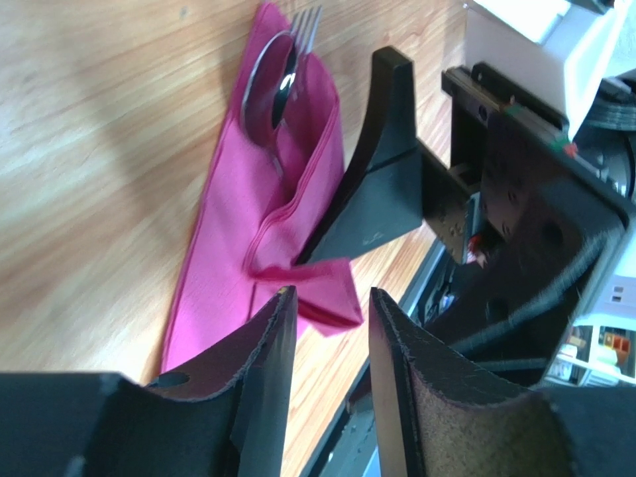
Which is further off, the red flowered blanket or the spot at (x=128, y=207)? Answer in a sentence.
No red flowered blanket in view, so I can't say.
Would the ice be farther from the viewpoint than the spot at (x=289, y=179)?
I can't spot any ice.
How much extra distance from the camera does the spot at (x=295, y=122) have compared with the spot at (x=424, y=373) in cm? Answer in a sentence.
The depth of the spot at (x=295, y=122) exceeds that of the spot at (x=424, y=373) by 12.8 cm.
